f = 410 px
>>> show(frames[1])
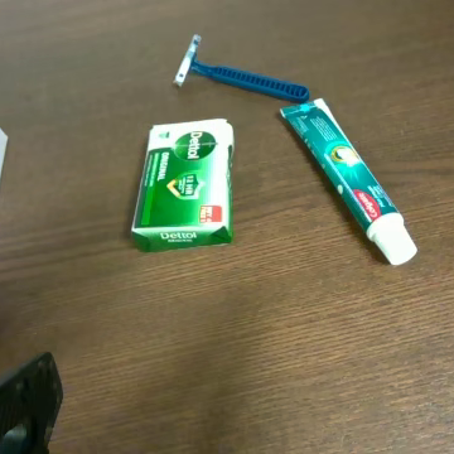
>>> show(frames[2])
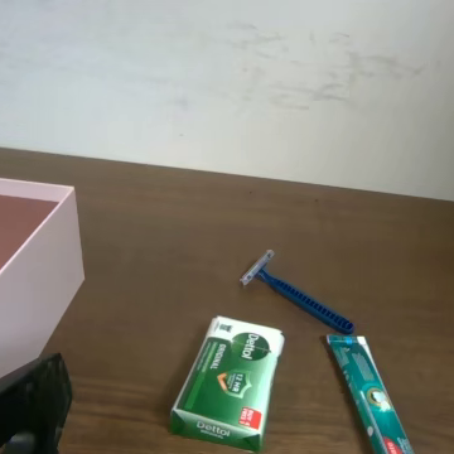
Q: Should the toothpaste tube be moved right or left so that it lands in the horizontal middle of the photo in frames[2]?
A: left
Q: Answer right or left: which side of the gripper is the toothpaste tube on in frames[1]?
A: right
